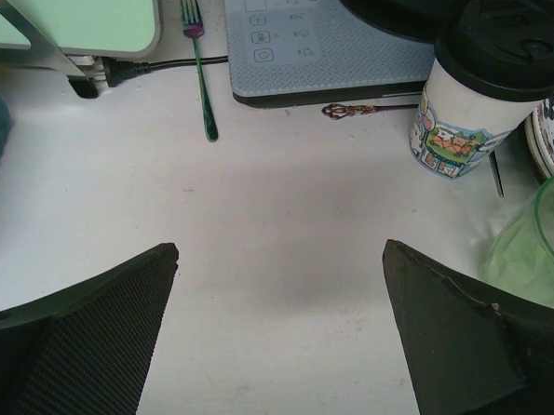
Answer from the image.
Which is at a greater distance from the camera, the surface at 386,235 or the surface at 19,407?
The surface at 386,235.

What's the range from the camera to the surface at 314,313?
26.3 centimetres.

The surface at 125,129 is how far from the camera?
35.1 centimetres.

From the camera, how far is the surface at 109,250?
28.7 centimetres.

